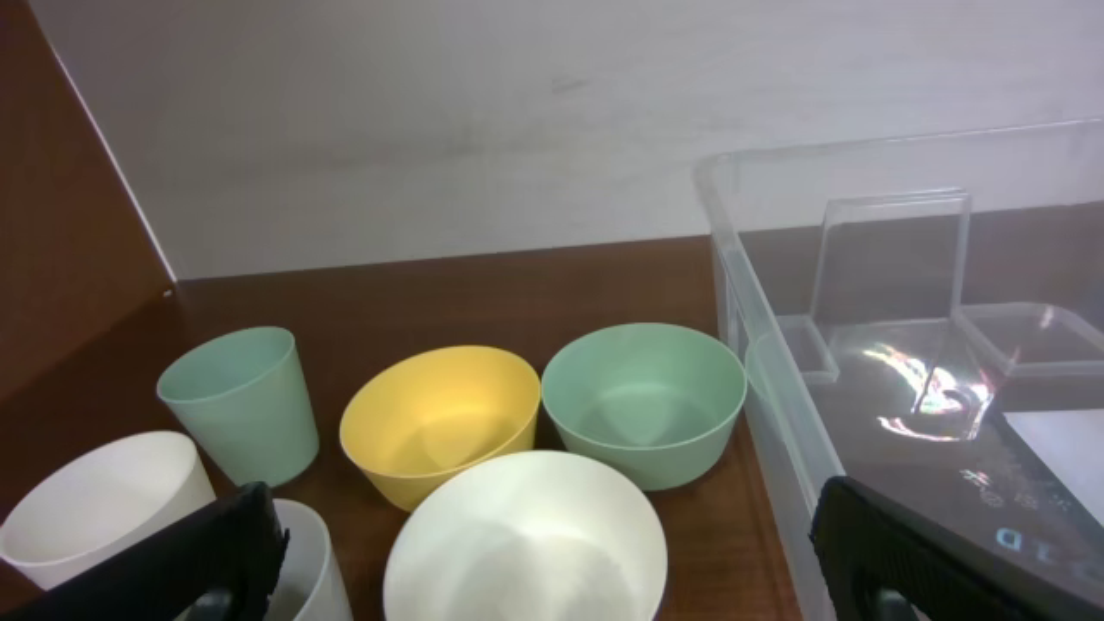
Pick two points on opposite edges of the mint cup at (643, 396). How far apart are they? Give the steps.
Actual size ~ 11.8 cm
Edges: (557, 353), (729, 439)
Apparent size = sqrt((729 - 557)**2 + (439 - 353)**2) = 192 px
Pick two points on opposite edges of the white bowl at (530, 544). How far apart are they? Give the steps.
Actual size ~ 11.8 cm
Edges: (399, 536), (663, 536)
Apparent size = 663 - 399 = 264 px
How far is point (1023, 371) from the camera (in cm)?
35.1
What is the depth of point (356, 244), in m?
0.655
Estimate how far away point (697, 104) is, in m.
0.547
